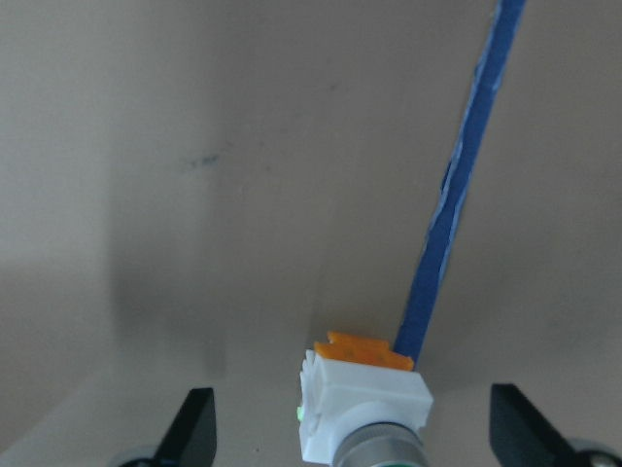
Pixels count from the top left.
Is point (x=498, y=237) located more distant from the camera compared to the button @ (x=381, y=449)? (Y/N)
Answer: Y.
Is point (x=587, y=263) located more distant from the camera compared to point (x=403, y=69)? (Y/N)
Answer: Y.
Guess how far point (x=19, y=157) is from the lens. (Unit: mm)
Answer: The camera is 141 mm from point (x=19, y=157).
Can you tell how far point (x=80, y=163) is from the camera? (Unit: mm)
Answer: It's about 144 mm away.
Please tell me the depth of point (x=392, y=163) as seen from the camera. (Unit: mm)
Answer: Estimated at 155 mm.
How far is point (x=371, y=185) from me, looking through this camera? (Unit: mm)
Answer: 156 mm from the camera.
Could you work out the distance between point (x=80, y=163) and point (x=371, y=185)? (Unit: mm)
Answer: I'd say 96 mm.
